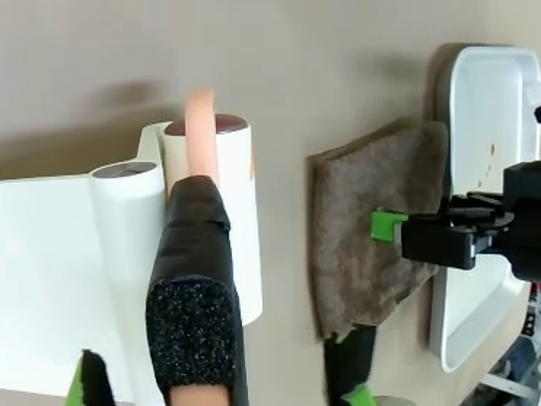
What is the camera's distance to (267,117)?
13.35 inches

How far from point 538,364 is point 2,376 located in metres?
2.364

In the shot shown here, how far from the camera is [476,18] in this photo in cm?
56.0

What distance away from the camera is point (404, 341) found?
53.7 cm

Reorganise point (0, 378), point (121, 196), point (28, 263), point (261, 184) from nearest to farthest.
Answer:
point (121, 196)
point (28, 263)
point (0, 378)
point (261, 184)

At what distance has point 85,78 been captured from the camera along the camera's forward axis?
9.57 inches

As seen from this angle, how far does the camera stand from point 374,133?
431mm

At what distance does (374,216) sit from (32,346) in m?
0.270

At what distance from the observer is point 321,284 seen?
392 millimetres

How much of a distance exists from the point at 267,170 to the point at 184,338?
23.7 cm

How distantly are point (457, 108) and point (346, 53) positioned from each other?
210mm

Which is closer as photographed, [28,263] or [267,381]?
[28,263]

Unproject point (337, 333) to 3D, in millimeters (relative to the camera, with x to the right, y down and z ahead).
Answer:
(55, 104, 413)

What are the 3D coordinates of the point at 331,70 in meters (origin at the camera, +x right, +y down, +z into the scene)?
(0.046, -0.097, 0.379)

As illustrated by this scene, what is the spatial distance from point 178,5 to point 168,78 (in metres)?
0.042

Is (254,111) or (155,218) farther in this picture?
(254,111)

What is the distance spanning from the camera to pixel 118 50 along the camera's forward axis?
25.4cm

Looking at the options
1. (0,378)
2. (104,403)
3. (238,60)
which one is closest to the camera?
(104,403)

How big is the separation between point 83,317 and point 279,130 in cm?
19.4

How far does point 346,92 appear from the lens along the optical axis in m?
0.396

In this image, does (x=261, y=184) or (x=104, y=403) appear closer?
(x=104, y=403)

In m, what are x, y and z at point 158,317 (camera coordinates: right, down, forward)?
(-0.025, 0.026, 0.115)

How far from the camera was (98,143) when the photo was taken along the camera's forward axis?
254mm
